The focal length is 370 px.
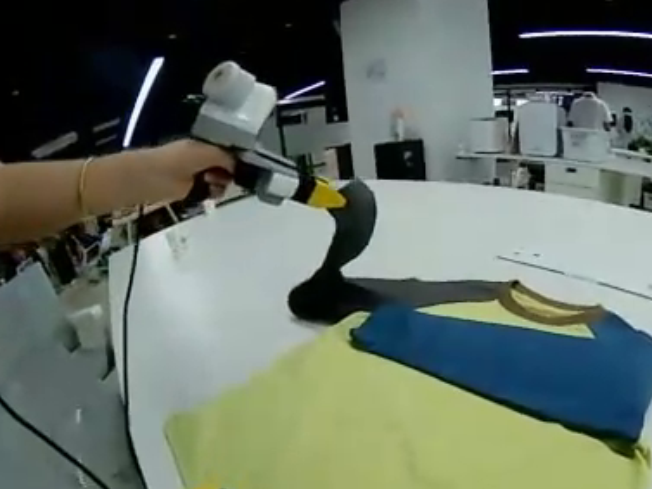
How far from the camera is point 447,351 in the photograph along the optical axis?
32.7cm

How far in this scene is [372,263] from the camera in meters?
0.617

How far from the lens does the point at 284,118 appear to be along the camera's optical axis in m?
6.615

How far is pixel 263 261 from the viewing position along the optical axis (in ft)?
2.494

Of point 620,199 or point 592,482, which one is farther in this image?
point 620,199

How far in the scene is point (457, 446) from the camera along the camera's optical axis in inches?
8.58

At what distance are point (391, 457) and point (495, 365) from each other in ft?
0.439

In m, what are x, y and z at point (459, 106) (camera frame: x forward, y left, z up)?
(2.897, -1.052, 1.258)

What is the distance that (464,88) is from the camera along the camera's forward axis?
2.913 m

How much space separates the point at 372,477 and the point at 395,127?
2.890 m

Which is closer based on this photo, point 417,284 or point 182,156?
point 182,156

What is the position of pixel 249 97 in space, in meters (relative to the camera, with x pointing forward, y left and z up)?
(0.312, 0.075, 0.135)

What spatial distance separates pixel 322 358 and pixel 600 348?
288 millimetres

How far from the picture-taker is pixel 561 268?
1.540 ft

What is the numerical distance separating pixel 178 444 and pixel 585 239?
2.388 feet

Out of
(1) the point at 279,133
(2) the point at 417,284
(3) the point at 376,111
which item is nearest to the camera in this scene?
(2) the point at 417,284

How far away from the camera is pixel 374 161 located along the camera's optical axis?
125.22 inches

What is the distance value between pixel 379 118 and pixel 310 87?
349.1 centimetres

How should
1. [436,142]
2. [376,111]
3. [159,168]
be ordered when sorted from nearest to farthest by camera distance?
[159,168] → [436,142] → [376,111]

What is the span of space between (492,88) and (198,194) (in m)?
3.565

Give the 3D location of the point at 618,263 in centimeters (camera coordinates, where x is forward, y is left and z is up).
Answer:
(45.9, -46.7, -0.6)

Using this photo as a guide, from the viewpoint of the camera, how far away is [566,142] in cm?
199.2

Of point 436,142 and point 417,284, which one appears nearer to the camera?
point 417,284
